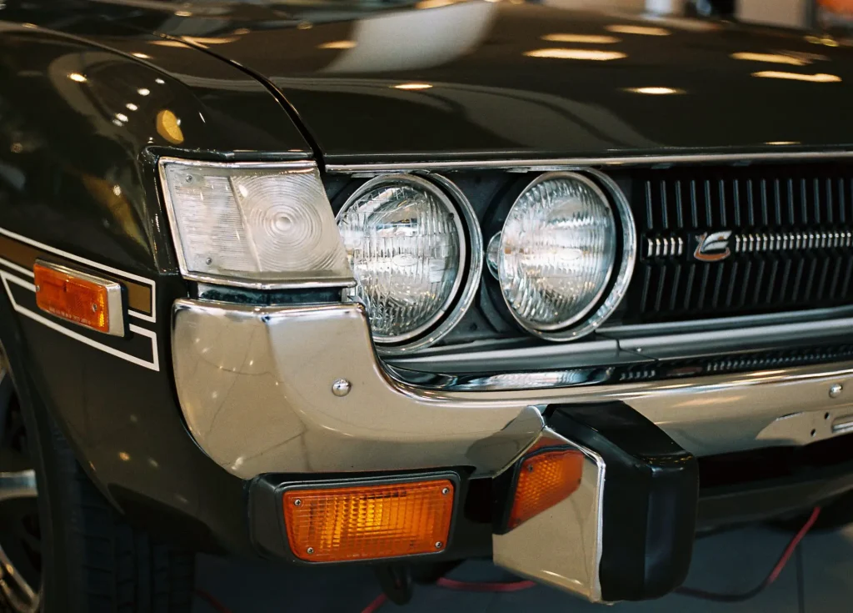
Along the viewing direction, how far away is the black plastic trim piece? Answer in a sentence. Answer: Seen from the camera, the black plastic trim piece lies at a depth of 1.20 meters.
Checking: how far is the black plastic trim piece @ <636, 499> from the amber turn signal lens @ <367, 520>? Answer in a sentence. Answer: The segment joining the black plastic trim piece @ <636, 499> and the amber turn signal lens @ <367, 520> has a length of 0.23 meters.
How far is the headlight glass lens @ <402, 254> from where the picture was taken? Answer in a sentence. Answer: Along the camera's viewing axis, the headlight glass lens @ <402, 254> is 1.28 meters out.
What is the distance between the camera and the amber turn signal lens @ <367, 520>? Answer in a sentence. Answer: The amber turn signal lens @ <367, 520> has a depth from the camera of 1.24 meters.
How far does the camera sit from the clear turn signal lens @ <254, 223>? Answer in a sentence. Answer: Along the camera's viewing axis, the clear turn signal lens @ <254, 223> is 1.17 meters out.
